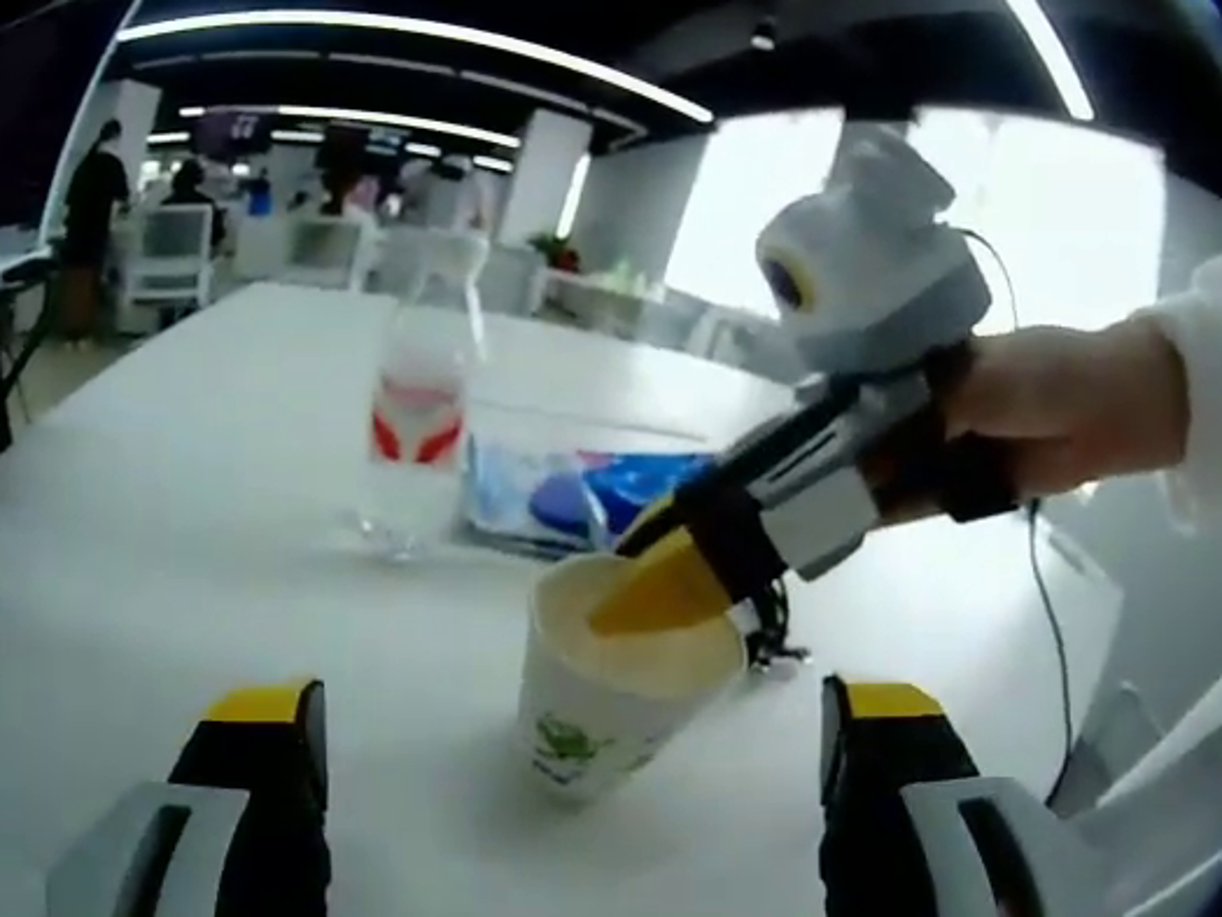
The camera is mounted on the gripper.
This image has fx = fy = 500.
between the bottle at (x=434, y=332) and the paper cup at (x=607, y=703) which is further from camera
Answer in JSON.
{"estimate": "bottle"}
